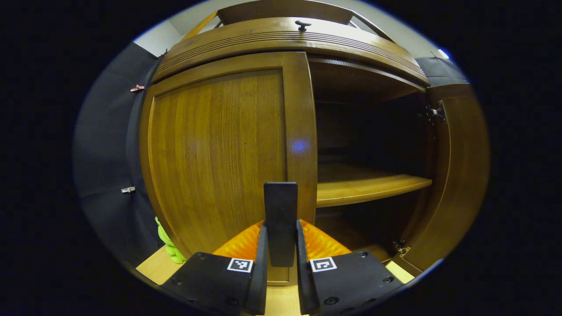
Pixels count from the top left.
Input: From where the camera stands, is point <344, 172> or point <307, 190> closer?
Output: point <307, 190>
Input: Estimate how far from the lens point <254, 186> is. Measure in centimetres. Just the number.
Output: 16.3
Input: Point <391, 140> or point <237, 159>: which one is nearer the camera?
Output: point <237, 159>
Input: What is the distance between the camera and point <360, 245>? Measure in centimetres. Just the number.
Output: 32.9
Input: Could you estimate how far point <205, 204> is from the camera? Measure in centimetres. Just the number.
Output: 16.7
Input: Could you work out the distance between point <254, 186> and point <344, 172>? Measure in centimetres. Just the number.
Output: 23.7
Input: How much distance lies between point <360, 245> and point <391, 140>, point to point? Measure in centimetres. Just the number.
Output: 39.5
